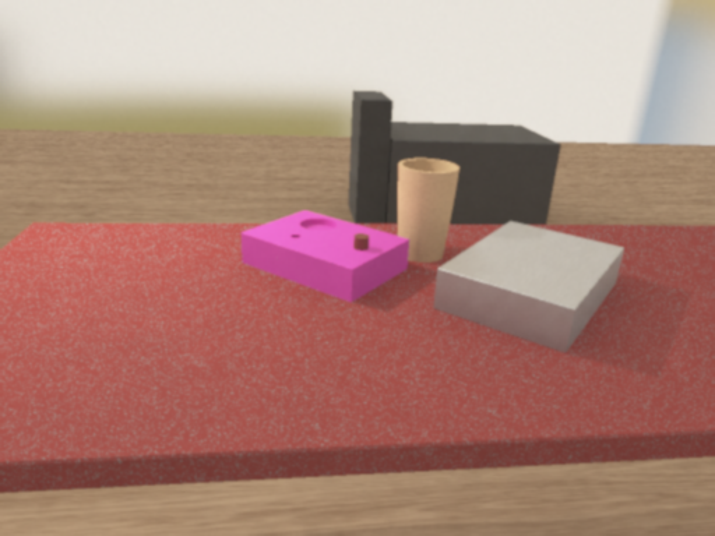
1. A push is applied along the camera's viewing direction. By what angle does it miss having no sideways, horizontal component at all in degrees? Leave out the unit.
66
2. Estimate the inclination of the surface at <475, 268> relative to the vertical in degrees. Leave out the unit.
90
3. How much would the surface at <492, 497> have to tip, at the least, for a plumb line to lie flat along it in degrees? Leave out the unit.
90
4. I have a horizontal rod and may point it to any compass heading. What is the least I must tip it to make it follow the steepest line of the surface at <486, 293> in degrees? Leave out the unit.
90
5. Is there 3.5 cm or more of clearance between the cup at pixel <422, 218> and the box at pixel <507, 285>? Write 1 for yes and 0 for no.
1
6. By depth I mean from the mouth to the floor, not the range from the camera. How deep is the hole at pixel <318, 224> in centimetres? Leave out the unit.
1.0
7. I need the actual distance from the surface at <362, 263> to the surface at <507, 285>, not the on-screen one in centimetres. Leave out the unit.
16.9
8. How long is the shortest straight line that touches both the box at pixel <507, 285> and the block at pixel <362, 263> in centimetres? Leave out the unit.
8.3
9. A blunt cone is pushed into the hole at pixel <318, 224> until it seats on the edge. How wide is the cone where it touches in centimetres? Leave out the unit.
5.2
